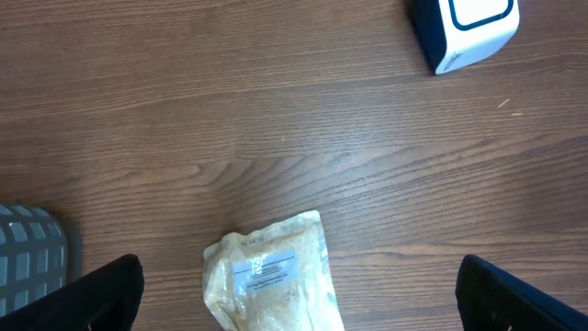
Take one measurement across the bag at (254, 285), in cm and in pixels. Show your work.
True size ~ 14.0 cm
Edge pixels: (204, 296), (329, 270)
Apparent size = sqrt((329 - 204)**2 + (296 - 270)**2) = 128 px
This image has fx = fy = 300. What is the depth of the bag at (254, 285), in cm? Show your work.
Distance = focal length * true size / apparent size = 300 * 14.0 / 128 = 32.8 cm
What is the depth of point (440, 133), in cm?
37.4
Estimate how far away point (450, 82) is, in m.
0.382
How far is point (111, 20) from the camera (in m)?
0.389
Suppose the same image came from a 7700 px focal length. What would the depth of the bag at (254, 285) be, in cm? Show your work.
Distance = focal length * true size / apparent size = 7700 * 14.0 / 128 = 842.2 cm
